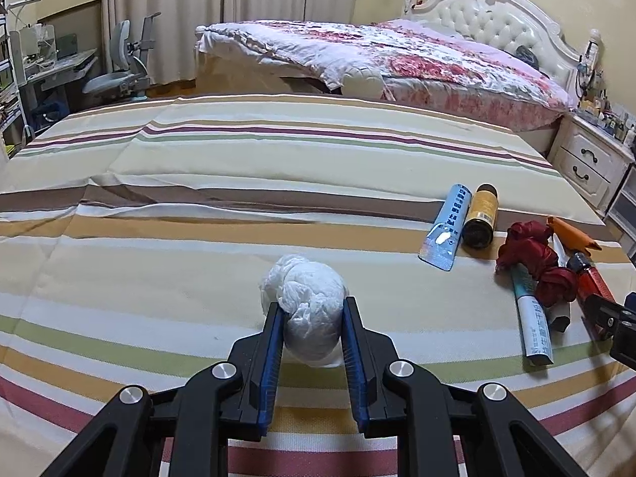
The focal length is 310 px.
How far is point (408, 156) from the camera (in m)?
0.29
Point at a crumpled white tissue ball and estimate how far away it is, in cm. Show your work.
Location: (308, 285)
Edge pixels: (299, 360), (306, 258)
Size in the image = sqrt((306 - 299)**2 + (360 - 258)**2) = 102 px
Real size ~ 4.1 cm
Distance from the camera = focal length * real size / size in the image = 310 * 4.1 / 102 = 12.5 cm
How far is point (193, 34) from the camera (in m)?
2.17
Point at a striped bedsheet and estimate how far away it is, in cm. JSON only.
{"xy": [155, 249], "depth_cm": 17.8}
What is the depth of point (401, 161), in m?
0.28
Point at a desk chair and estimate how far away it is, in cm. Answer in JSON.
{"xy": [121, 66], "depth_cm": 159.0}
